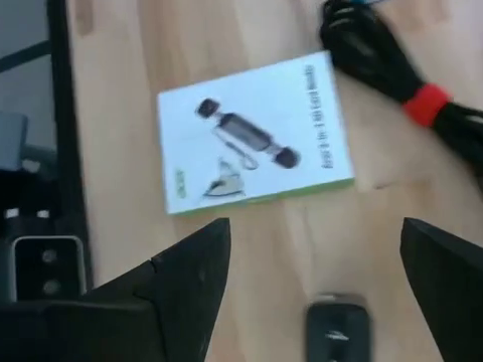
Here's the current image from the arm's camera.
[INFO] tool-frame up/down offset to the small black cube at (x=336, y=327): Down: 0.059m.
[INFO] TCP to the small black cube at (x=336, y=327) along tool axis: 0.021m.
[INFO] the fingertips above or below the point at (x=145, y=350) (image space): Above.
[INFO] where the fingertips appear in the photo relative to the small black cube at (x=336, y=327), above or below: Above.
